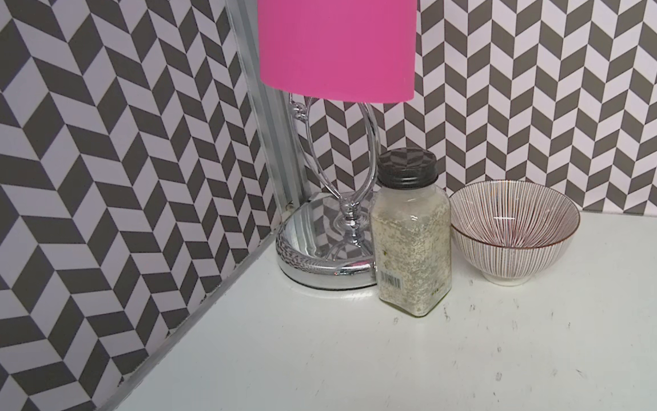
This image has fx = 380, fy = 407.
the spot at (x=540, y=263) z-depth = 262 mm
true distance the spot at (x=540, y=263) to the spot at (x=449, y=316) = 82 mm
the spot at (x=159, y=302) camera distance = 413 mm
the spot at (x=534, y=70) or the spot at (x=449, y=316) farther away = The spot at (x=534, y=70)
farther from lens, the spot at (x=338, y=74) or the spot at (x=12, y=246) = The spot at (x=12, y=246)
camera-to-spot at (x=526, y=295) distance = 291 mm
